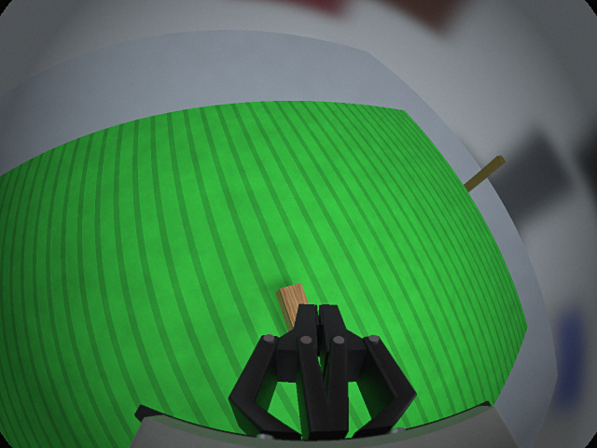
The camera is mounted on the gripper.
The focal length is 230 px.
Q: i need the depth for the point at 384,321
A: 25.3 centimetres B: 39.9 centimetres
A: B: 39.9 centimetres
Q: The block at 291,302 — depth?
A: 17.5 centimetres B: 63.0 centimetres C: 33.2 centimetres
A: C: 33.2 centimetres
Q: More than 60 centimetres between the camera and the point at 126,329?
A: Yes B: No
A: B: No
